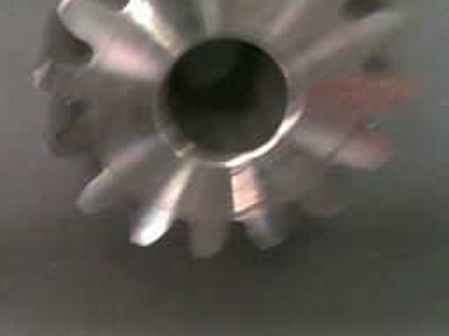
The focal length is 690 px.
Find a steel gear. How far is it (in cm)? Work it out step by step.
Position in the image: (192, 124)
Edge pixels: (65, 152), (352, 14)
Size in the image = √((352 − 65)² + (152 − 14)²) = 318 px
Physical size ≈ 3.5 cm
Depth = focal length × physical size / size in the image = 690 × 3.5 / 318 = 7.6 cm
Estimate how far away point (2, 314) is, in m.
0.12
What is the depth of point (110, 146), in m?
0.08
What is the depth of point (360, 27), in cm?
7.3
